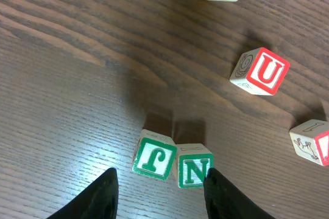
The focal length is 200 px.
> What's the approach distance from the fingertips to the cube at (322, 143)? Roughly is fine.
3 in.
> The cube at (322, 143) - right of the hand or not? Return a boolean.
True
